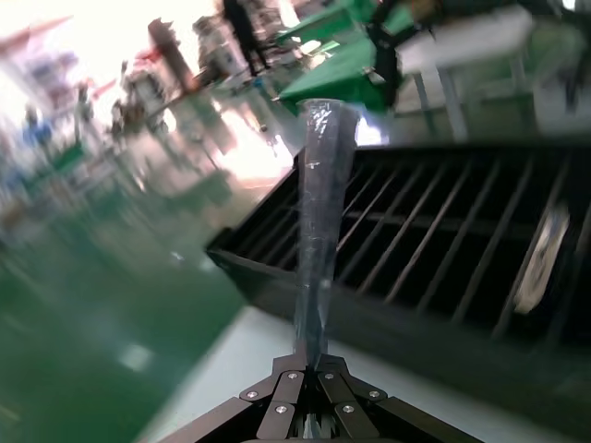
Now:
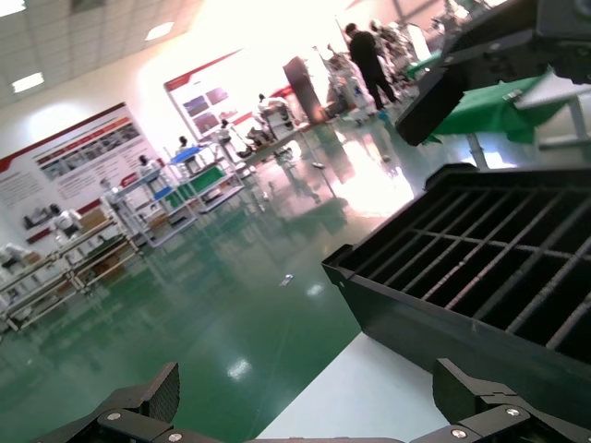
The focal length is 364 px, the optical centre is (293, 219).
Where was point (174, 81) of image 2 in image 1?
[9, 44]
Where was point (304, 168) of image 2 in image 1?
[182, 141]
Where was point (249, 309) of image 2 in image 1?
[140, 296]
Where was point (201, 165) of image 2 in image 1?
[60, 147]
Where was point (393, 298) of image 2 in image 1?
[269, 274]
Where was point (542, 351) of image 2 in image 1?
[381, 303]
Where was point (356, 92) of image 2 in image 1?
[228, 60]
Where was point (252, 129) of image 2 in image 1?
[117, 102]
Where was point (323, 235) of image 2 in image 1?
[210, 209]
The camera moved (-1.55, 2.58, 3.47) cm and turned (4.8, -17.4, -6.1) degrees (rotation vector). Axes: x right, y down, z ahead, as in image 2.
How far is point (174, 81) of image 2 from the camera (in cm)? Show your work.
Same point in image 1: (9, 44)
Lens distortion: small
With the camera's turn undone = (9, 44) rotated by (-4.8, 17.4, 6.1) degrees = (176, 85)
Parallax in y = 85 - 81 = 4 px, too small to triangulate
Depth ~ 674.8 cm
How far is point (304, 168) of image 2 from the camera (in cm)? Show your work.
Same point in image 1: (182, 141)
Lens distortion: small
With the camera's turn undone = (182, 141) rotated by (-4.8, 17.4, 6.1) degrees = (303, 170)
Parallax in y = 170 - 168 = 2 px, too small to triangulate
Depth ~ 554.2 cm
